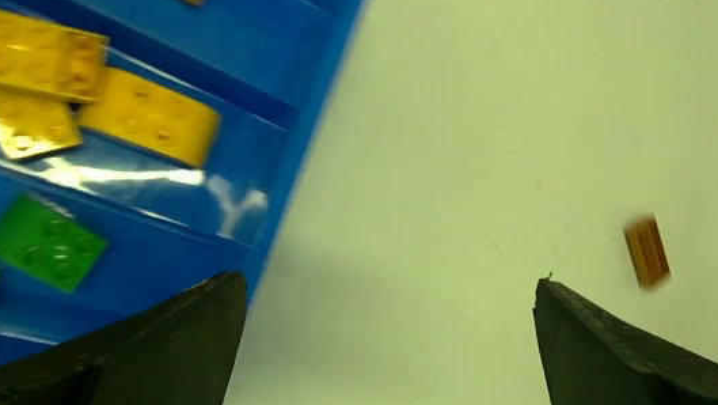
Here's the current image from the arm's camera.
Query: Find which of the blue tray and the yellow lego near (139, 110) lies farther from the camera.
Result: blue tray
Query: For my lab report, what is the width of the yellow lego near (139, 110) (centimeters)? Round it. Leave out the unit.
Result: 3
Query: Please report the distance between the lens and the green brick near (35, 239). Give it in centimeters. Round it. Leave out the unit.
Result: 26
